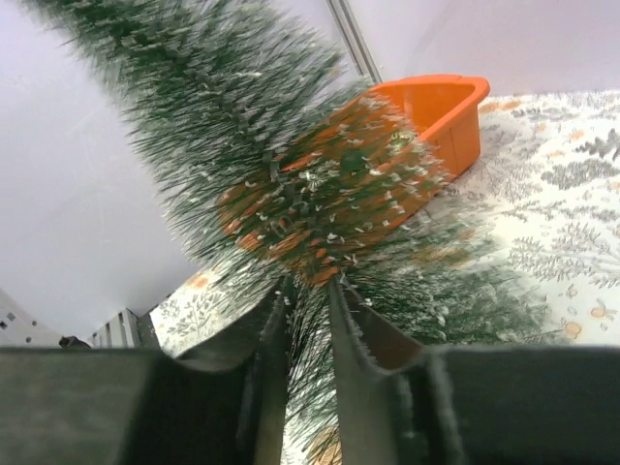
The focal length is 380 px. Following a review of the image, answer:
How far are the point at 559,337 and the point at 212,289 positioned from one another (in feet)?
1.647

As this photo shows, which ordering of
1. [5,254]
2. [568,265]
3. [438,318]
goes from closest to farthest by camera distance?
[438,318] < [568,265] < [5,254]

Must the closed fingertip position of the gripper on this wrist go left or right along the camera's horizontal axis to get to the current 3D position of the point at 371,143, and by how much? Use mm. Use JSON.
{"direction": "right", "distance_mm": 25}

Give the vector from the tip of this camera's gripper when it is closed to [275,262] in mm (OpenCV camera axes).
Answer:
(-13, -9, 1)

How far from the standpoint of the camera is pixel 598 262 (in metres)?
0.339

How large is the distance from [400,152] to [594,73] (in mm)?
546

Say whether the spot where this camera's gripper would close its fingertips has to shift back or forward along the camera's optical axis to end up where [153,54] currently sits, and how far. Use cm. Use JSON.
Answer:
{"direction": "back", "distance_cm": 2.0}

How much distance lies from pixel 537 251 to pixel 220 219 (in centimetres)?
35.1

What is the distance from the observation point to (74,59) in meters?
0.612

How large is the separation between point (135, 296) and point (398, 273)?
0.730m

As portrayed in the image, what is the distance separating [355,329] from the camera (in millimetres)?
89

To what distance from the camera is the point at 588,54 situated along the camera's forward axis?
1.684ft

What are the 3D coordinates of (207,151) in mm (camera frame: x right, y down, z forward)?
(-40, -32, 142)

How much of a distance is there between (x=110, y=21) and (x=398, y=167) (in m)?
0.115

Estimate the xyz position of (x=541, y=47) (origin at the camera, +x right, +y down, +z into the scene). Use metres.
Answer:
(0.336, -0.279, 0.555)

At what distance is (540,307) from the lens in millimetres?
333

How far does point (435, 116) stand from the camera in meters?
0.598

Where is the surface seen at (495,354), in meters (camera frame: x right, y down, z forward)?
(0.016, 0.010, 0.033)

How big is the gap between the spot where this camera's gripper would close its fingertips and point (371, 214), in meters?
0.038

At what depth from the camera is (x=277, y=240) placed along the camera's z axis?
0.488ft

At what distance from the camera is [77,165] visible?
25.69 inches

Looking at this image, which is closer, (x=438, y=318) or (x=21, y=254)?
(x=438, y=318)

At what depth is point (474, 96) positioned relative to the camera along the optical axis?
0.464m

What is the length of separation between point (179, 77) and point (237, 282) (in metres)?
0.079

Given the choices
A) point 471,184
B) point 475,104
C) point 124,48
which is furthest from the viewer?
point 471,184

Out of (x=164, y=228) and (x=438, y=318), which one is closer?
(x=438, y=318)

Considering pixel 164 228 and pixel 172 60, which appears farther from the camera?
pixel 164 228
